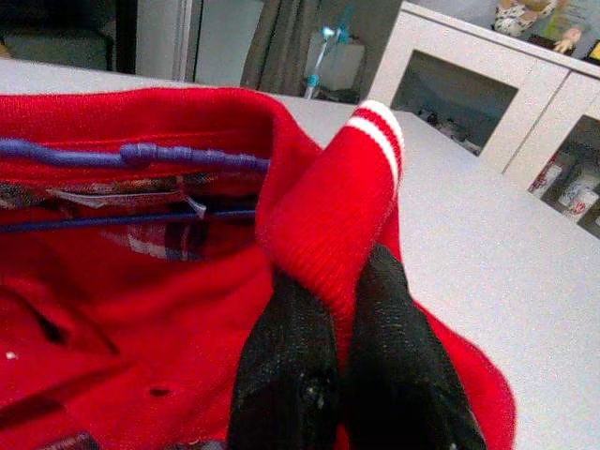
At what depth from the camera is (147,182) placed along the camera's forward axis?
11.8 cm

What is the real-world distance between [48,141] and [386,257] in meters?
0.090

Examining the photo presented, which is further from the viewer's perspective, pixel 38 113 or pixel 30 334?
pixel 30 334

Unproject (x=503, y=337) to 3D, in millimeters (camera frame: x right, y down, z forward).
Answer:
(156, 89, 288)

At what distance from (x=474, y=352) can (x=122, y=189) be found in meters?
0.113

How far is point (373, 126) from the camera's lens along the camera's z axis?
0.237 feet

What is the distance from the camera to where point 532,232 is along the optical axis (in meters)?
0.471

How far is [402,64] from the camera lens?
34.88 inches

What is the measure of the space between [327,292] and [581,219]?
1017 millimetres

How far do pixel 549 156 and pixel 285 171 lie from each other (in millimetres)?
901

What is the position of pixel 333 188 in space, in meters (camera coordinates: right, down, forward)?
(0.006, -0.005, 0.066)

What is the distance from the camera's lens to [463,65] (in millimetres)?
821

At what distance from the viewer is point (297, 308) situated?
6.1cm

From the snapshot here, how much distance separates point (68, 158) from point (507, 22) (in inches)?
46.16

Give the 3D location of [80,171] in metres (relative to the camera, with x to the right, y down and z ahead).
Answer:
(-0.061, -0.014, 0.105)

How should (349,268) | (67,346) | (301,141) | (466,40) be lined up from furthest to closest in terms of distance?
(466,40) → (67,346) → (301,141) → (349,268)

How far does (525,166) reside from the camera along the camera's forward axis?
0.831 m

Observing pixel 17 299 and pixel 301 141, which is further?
pixel 17 299

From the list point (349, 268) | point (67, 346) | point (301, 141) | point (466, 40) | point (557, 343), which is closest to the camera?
point (349, 268)

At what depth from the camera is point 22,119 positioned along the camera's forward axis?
0.095 meters

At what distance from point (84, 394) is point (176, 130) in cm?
10.8

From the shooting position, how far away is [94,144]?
3.97 inches

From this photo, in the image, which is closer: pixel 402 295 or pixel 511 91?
pixel 402 295
